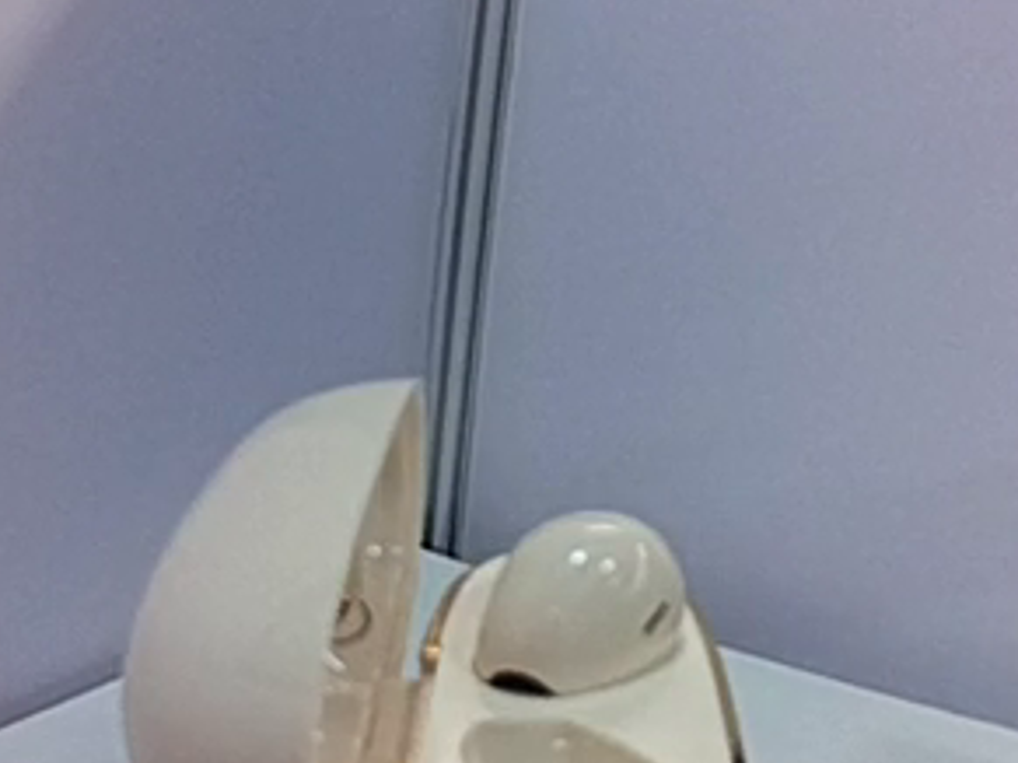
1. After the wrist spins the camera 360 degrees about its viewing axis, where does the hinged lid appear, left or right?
left
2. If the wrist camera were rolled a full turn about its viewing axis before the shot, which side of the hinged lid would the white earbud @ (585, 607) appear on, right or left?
right
